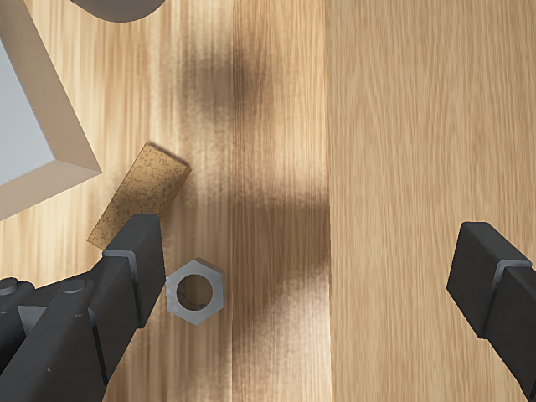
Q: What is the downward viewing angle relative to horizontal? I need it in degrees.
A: approximately 87 deg
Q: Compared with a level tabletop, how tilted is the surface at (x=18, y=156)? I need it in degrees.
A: approximately 0 deg
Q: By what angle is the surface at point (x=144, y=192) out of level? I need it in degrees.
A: approximately 0 deg
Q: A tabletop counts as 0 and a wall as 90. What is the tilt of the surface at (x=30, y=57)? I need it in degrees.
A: approximately 90 deg
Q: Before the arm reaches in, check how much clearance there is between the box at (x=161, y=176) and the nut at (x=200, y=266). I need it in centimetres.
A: approximately 2.3 centimetres
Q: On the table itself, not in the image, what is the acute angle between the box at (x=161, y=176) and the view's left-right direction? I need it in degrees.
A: approximately 60 deg
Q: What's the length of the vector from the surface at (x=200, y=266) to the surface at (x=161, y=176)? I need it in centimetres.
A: approximately 5.7 centimetres
